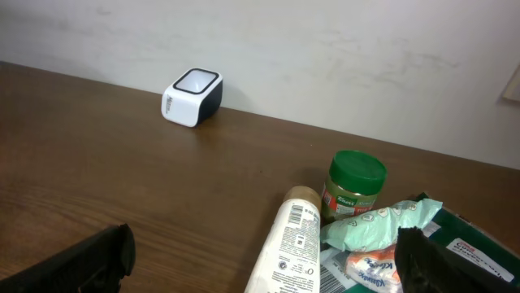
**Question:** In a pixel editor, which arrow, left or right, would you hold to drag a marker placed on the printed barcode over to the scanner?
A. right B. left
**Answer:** B

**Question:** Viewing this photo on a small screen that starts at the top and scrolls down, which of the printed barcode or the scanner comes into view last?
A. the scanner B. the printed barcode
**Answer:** B

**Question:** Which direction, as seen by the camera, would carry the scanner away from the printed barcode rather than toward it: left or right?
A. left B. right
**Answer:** A

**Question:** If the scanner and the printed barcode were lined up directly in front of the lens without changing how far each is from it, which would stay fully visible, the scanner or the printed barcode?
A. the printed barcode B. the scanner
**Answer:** A

